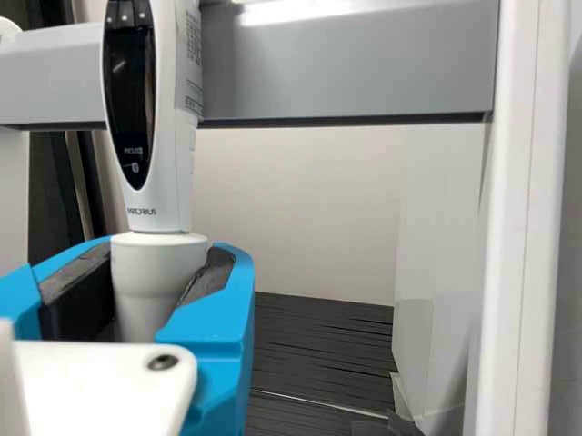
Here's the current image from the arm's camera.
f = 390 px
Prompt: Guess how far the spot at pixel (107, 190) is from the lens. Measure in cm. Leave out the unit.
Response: 114.5

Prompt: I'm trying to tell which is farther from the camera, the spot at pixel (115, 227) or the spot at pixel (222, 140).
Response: spot at pixel (115, 227)

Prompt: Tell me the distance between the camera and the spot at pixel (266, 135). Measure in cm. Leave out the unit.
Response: 92.8

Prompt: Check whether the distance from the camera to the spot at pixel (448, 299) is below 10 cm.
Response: Nope.

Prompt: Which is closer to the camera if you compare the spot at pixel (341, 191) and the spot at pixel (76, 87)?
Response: spot at pixel (76, 87)

